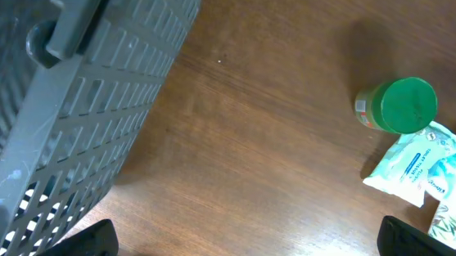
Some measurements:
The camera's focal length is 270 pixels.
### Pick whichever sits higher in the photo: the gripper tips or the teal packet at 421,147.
the teal packet at 421,147

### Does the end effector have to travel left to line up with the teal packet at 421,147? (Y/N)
N

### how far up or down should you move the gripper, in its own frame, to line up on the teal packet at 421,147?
down 3.6 inches

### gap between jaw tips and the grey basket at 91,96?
5.7 inches

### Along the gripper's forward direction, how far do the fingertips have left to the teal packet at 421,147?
9.4 inches

